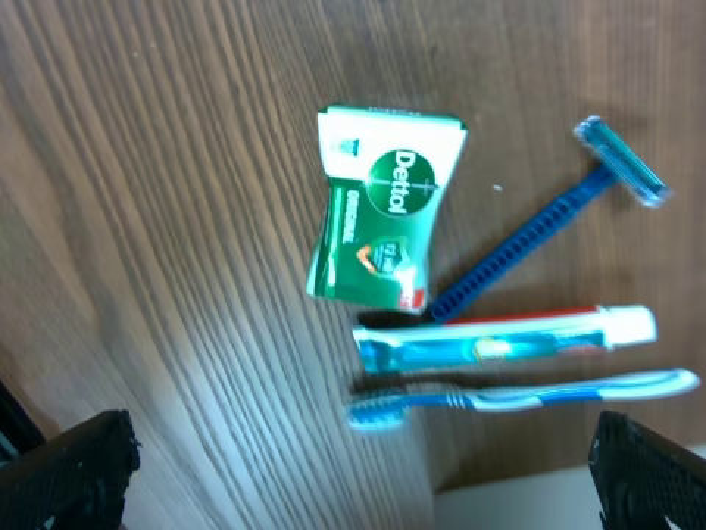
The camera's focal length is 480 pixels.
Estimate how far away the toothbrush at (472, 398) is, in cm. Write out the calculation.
Actual span ≈ 18.4 cm
Opposite edges: (348, 413), (693, 373)
Span in the image = √((693 - 348)² + (413 - 373)²) = 347 px
Depth = focal length · actual span / span in the image = 480 · 18.4 / 347 = 25.5 cm
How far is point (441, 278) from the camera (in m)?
0.24
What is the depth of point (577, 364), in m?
0.26
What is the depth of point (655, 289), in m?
0.23
